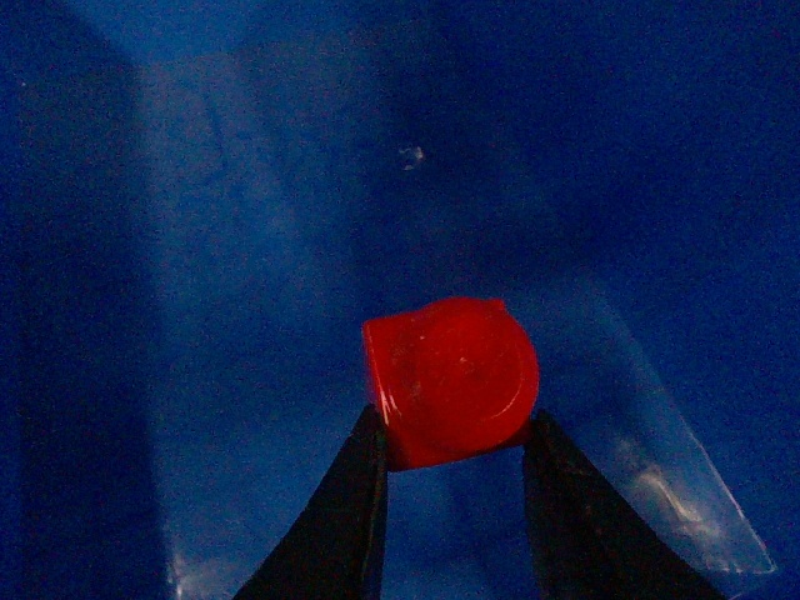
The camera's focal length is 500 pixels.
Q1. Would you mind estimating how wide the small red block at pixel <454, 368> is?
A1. roughly 1.2 inches

